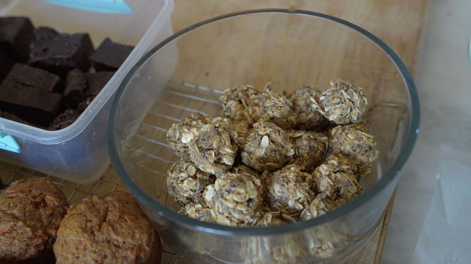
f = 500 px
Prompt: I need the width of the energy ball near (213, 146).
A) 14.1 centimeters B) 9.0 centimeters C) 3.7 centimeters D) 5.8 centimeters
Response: C)

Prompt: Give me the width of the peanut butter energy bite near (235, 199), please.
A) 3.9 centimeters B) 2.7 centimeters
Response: A)

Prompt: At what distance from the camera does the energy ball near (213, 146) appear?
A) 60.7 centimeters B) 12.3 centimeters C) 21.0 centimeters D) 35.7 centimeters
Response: D)

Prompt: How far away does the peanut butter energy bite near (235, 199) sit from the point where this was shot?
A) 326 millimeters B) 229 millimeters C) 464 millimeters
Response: A)

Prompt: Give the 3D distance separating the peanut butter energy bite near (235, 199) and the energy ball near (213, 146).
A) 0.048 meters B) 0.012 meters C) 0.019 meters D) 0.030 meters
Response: A)

